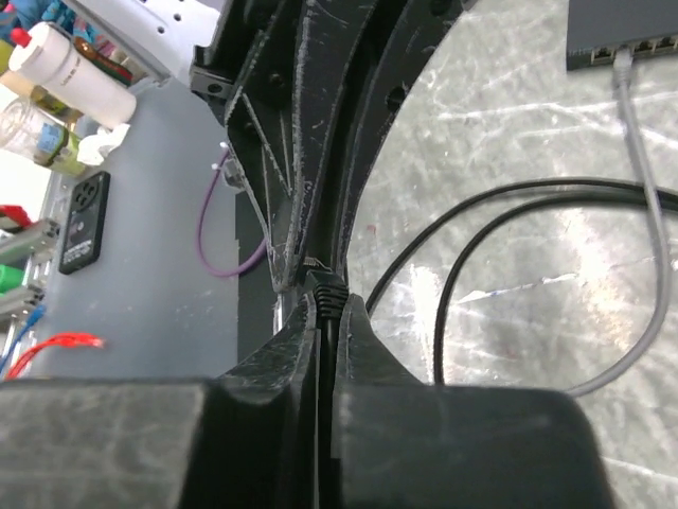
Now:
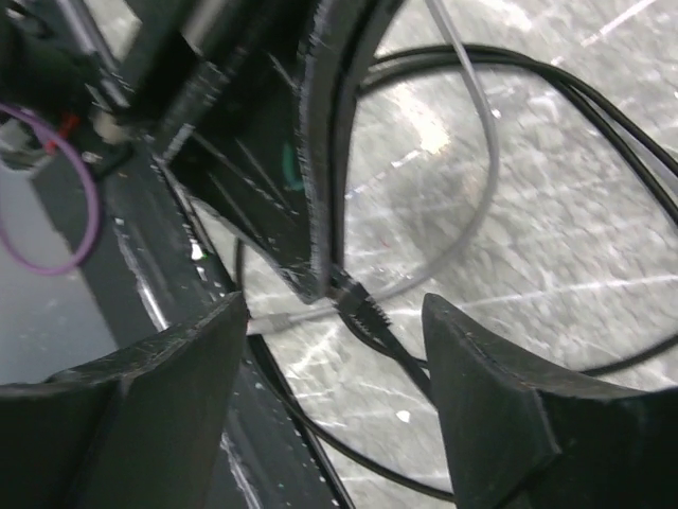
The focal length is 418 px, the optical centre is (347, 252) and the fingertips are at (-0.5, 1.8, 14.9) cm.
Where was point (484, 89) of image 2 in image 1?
[669, 237]
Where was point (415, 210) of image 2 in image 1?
[553, 331]
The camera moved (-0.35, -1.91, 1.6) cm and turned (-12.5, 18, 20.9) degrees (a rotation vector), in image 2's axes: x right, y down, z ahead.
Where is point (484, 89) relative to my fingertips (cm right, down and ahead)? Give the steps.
In image 1: (669, 237)
Lens distortion: small
Without the rotation = (669, 237) rotated by (12.5, -18, -20.9) degrees = (471, 73)
Shift in y = 73 - 89 = -16 px
Pixels from centre = 73 - 252 = -179 px
Depth = (focal length × move down - pixels from centre × move ahead) / shift = (418 × (-1.91) - (-179) × 1.6) / (-16) = (-798.38 - (-286.4)) / (-16) = -511.98 / (-16) = 32.0 cm
Right of the camera ≈ 10.6 cm
Down from the camera ≈ -12.6 cm
From the fingertips = (right, down, depth) - fingertips = (10.6, -12.6, 32.0) - (-0.5, 1.8, 14.9) = (11.1, -14.4, 17.1) cm
Would closing now pinch that exact spot? no
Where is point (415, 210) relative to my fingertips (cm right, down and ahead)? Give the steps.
In image 1: (553, 331)
Lens distortion: small
Without the rotation = (553, 331) rotated by (12.5, -18, -20.9) degrees = (407, 189)
Shift in y = 189 - 210 = -21 px
Pixels from centre = 189 - 252 = -63 px
Depth = (focal length × move down - pixels from centre × move ahead) / shift = (418 × (-1.91) - (-63) × 1.6) / (-21) = (-798.38 - (-100.8)) / (-21) = -697.58 / (-21) = 33.2 cm
Right of the camera = (x - centre x) × depth / focal length = (415 - 347) × 33.2 / 418 = 5.4 cm
Down from the camera = (y - centre y) × depth / focal length = (210 - 252) × 33.2 / 418 = -3.3 cm
From the fingertips = (right, down, depth) - fingertips = (5.4, -3.3, 33.2) - (-0.5, 1.8, 14.9) = (5.9, -5.1, 18.3) cm
Would closing now pinch that exact spot? no
